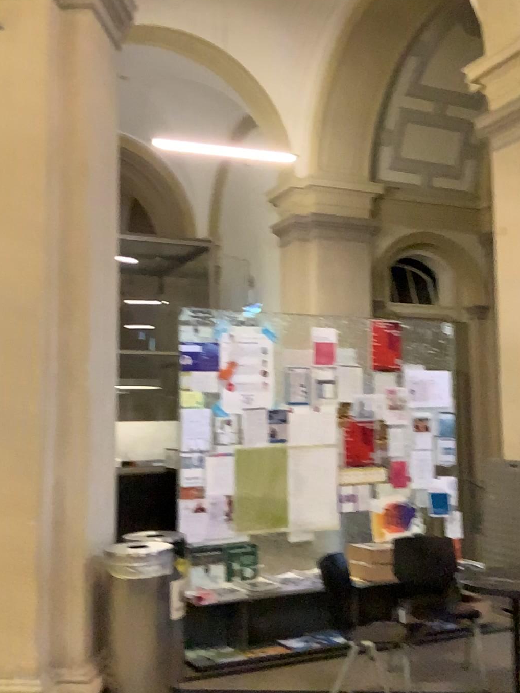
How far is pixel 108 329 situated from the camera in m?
4.95

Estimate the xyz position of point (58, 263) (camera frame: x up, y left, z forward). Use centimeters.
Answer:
(46, 111, 454)

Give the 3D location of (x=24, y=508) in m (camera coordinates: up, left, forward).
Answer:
(-0.85, 1.23, 4.32)

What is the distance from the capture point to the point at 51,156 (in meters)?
4.52

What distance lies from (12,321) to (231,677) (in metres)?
2.44

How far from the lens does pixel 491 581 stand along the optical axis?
167 inches

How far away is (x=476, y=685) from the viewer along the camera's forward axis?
4.58 m

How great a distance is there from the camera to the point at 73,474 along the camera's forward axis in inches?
179

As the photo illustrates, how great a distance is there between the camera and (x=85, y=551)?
4622mm

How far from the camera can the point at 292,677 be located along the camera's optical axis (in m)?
4.86

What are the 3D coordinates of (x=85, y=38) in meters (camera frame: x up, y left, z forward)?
(1.80, 1.02, 4.80)

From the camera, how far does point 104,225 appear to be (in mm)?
4918

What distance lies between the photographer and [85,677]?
4445 mm
